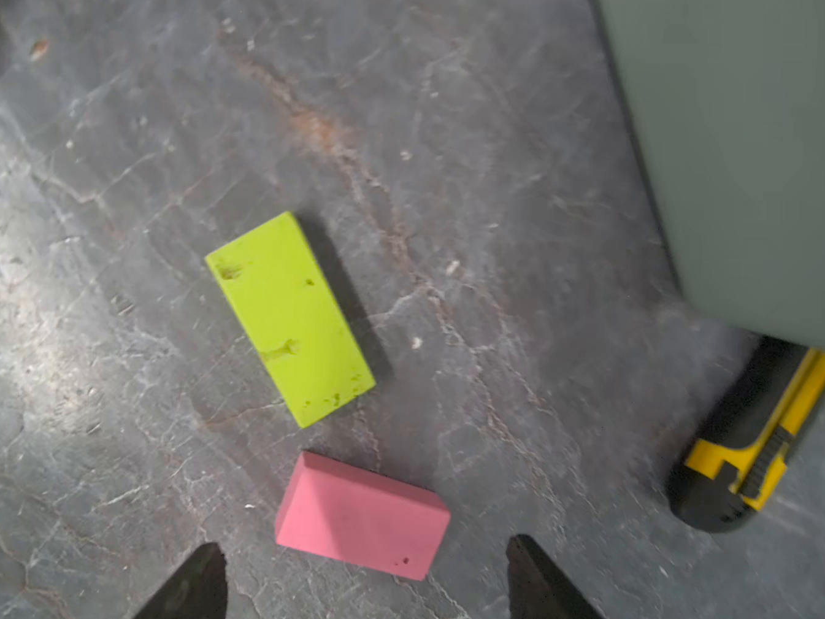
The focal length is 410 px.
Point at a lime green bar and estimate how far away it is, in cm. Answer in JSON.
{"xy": [266, 269], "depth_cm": 12.8}
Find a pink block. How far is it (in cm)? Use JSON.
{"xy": [356, 517], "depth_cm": 14.8}
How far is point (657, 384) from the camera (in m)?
0.185
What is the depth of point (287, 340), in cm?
13.2
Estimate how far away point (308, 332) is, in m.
0.133
